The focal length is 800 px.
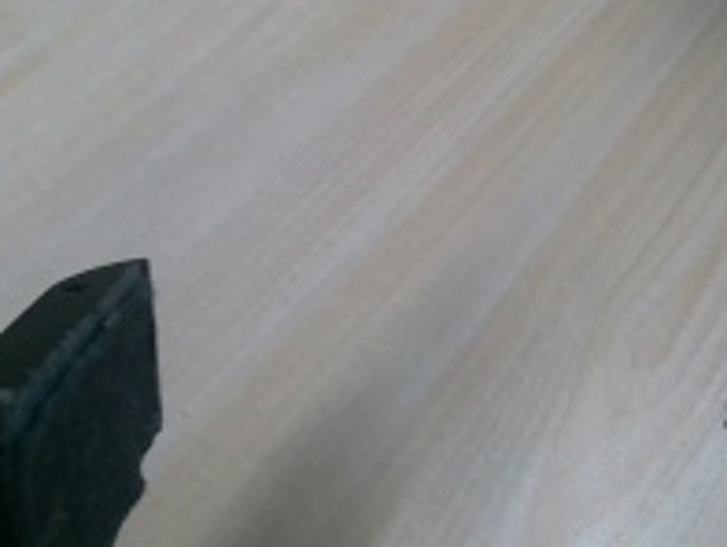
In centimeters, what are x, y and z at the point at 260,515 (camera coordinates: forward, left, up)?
(15.2, 2.0, -4.6)

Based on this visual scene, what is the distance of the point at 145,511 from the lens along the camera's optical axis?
0.148 m

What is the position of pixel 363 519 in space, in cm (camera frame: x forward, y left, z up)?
(15.7, 0.0, -4.8)

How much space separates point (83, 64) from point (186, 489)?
0.333 ft

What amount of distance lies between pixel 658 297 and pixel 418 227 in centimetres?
6.3

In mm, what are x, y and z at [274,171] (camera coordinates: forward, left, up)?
(187, 21, 24)

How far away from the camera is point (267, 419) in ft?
0.528

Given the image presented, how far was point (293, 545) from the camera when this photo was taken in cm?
15.2

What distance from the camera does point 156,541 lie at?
146 mm

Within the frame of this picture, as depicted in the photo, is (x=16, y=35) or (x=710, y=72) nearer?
(x=16, y=35)

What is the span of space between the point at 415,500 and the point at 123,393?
8.8cm

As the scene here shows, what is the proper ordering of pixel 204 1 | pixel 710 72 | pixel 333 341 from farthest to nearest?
pixel 710 72
pixel 204 1
pixel 333 341

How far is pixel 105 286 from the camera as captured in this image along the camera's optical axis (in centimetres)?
8.8

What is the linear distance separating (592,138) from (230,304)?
11.1cm

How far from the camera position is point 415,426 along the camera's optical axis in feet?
0.549

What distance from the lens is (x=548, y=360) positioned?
18.2 cm

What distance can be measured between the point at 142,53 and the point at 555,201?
0.356 ft

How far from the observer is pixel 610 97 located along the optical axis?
226mm

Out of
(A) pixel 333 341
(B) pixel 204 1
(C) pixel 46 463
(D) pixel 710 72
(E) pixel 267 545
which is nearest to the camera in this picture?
(C) pixel 46 463

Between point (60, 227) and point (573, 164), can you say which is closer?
point (60, 227)

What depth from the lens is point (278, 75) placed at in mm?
200

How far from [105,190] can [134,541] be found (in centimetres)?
7.4
